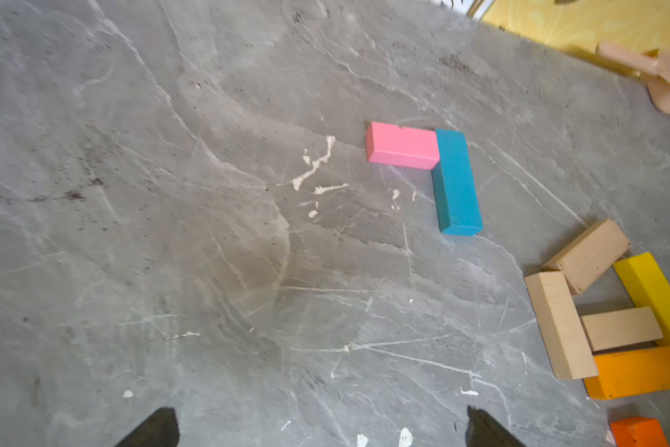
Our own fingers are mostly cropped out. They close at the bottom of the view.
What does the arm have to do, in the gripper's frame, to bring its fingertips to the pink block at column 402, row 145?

2.8 in right, then 2.1 in up, then 7.8 in forward

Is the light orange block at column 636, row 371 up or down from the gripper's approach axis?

Down

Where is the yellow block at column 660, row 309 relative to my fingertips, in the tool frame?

11.4 in right, then 2.4 in down, then 5.6 in forward

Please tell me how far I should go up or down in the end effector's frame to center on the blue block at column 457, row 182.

1.1 in up

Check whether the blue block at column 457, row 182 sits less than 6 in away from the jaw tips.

No

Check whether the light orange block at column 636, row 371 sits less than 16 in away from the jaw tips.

Yes

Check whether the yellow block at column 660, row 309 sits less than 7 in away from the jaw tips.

No

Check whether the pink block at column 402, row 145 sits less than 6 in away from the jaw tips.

No

